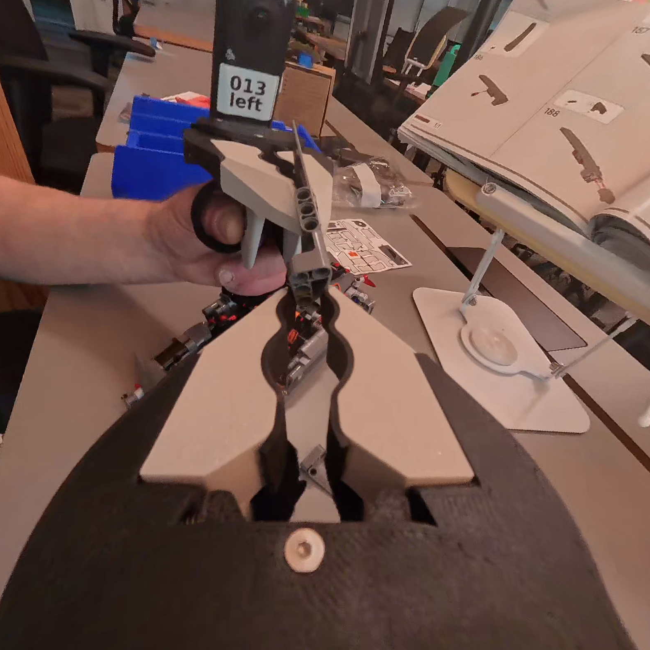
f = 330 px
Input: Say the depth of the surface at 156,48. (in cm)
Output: I'd say 122.7 centimeters.
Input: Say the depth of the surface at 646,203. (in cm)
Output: I'd say 25.5 centimeters.
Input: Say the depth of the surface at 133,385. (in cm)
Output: I'd say 28.8 centimeters.
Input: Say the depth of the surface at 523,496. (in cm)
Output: I'd say 6.3 centimeters.
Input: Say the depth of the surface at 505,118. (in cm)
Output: I'd say 34.8 centimeters.
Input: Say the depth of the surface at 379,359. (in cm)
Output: I'd say 9.4 centimeters.
